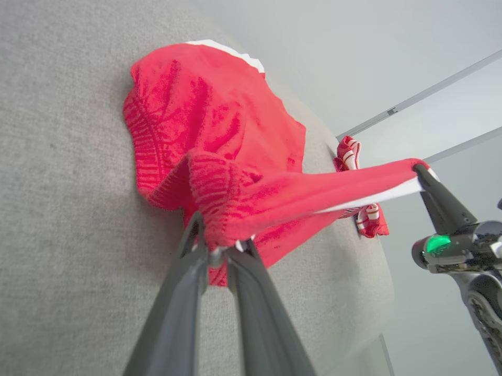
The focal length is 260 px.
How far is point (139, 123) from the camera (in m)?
0.170
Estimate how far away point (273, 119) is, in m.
0.224
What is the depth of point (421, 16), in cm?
73.3
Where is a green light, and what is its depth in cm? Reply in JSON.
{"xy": [439, 241], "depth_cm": 27.2}
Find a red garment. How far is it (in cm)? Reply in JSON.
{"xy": [218, 134], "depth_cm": 16.9}
